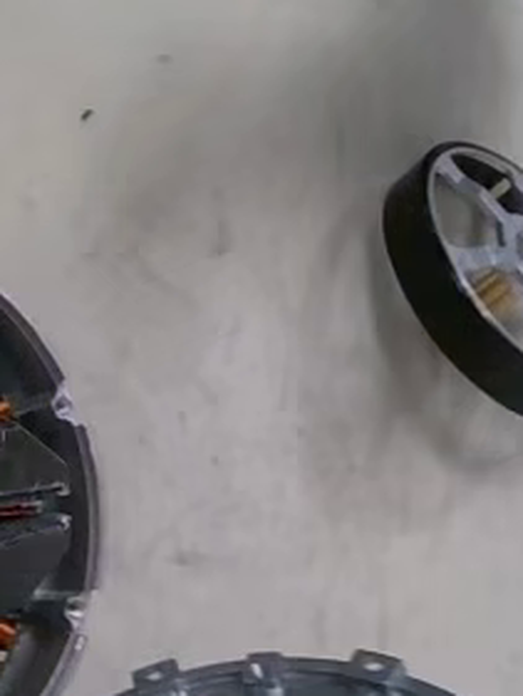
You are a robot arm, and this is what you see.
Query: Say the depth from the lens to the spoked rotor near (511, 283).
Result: approx. 25.9 centimetres
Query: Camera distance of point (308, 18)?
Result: approx. 27.7 centimetres
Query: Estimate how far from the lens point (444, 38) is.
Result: approx. 32.2 centimetres
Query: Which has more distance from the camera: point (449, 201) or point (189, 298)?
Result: point (449, 201)
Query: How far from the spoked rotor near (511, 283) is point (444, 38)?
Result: approx. 10.4 centimetres
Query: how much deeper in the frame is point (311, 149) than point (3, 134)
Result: approx. 6.8 centimetres
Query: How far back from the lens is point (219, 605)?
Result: approx. 20.5 centimetres
